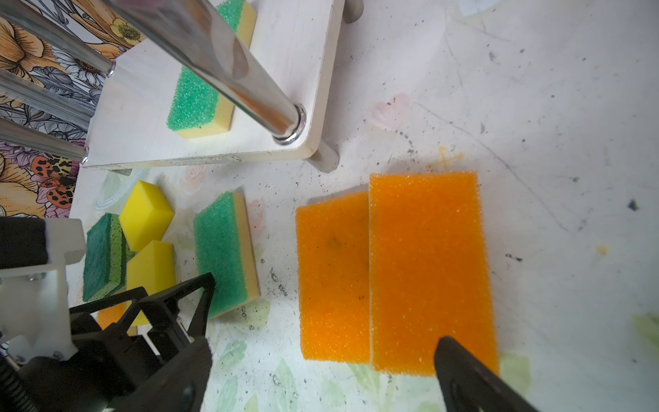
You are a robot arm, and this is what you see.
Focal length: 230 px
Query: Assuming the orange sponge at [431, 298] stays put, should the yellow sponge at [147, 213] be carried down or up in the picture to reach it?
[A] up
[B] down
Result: [B] down
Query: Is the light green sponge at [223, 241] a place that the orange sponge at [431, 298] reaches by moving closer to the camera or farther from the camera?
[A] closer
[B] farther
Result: [B] farther
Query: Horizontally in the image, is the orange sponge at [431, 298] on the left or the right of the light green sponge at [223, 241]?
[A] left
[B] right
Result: [B] right
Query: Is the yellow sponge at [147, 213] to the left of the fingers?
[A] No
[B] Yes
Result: [B] Yes
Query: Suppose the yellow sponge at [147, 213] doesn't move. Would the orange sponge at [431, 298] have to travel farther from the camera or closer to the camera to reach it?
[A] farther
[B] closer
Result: [A] farther
